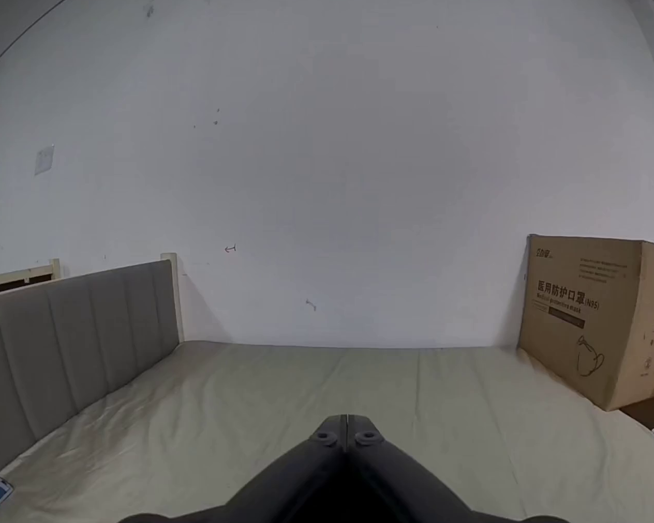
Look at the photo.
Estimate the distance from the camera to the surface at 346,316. about 45.4 in
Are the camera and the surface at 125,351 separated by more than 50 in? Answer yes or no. no
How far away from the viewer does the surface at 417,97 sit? about 41.6 in
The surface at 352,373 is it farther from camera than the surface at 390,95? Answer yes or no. no
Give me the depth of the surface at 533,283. about 40.3 in
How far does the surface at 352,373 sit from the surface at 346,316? about 11.5 in
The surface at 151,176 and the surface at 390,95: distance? about 43.0 in
